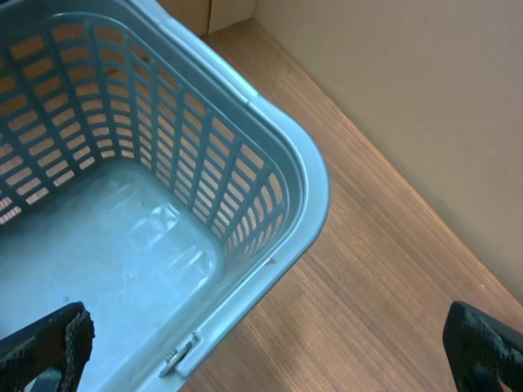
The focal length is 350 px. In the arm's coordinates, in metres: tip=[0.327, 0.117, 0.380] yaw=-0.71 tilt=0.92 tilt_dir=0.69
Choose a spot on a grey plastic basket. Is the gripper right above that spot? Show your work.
Grey plastic basket: at (87, 109)
Where the gripper would land: (220, 343)
Offset right in the picture ≈ -0.150 m
Offset up in the picture ≈ 0.243 m
Picture right, in the arm's axes = (cos(yaw), sin(yaw)) = (cos(-0.71), sin(-0.71)) = (0.758, -0.652)
Picture up, in the arm's axes = (-sin(yaw), cos(yaw)) = (0.652, 0.758)
Move = offset right × picture right + offset up × picture up = -0.150 × (0.758, -0.652) + 0.243 × (0.652, 0.758) = (0.045, 0.282) m
Goal = tip + move = (0.327, 0.117) + (0.045, 0.282) = (0.372, 0.399) m
Distance to move = √(0.045² + 0.282²) = 0.286 m
Lined up (within 0.02 m)? 0.286 ≥ 0.02, so no
